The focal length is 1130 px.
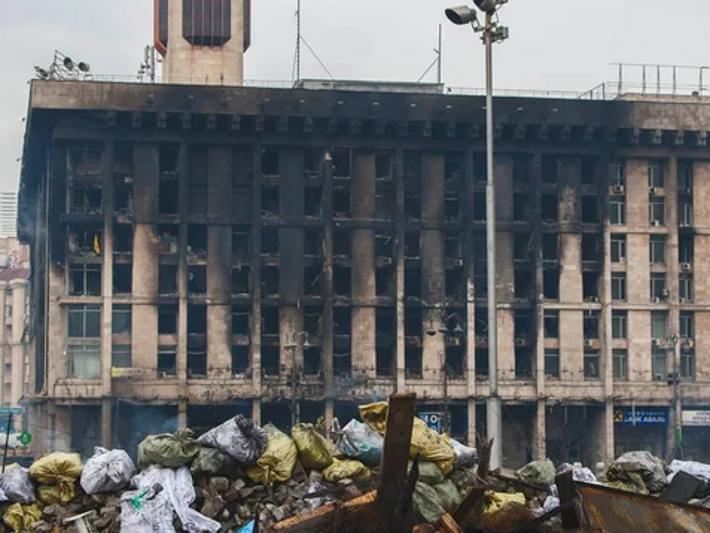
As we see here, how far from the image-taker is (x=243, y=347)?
58.5 meters

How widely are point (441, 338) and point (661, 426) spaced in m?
12.8

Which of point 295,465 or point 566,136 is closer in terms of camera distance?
point 295,465

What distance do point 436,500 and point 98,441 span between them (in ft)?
147

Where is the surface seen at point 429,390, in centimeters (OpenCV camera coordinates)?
(381, 638, 5840)

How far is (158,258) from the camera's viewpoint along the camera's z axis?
58.1 metres

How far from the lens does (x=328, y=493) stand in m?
13.6

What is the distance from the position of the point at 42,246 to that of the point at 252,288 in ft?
50.8

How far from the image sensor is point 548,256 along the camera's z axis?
61.7 m

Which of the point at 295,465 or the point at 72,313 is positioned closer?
the point at 295,465

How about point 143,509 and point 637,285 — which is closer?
point 143,509

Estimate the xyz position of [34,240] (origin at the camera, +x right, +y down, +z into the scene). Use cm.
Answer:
(-2116, -172, 7446)

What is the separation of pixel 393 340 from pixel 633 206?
1533cm

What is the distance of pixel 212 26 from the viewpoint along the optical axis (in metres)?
62.2

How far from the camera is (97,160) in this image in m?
58.5

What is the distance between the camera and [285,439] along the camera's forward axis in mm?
15479

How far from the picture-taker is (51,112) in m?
57.2

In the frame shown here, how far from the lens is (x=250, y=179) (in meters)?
59.4

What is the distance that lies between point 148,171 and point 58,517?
45041 millimetres

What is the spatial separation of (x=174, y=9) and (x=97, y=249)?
14.2 metres

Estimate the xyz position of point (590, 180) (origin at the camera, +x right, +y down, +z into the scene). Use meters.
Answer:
(12.94, -4.71, 62.85)
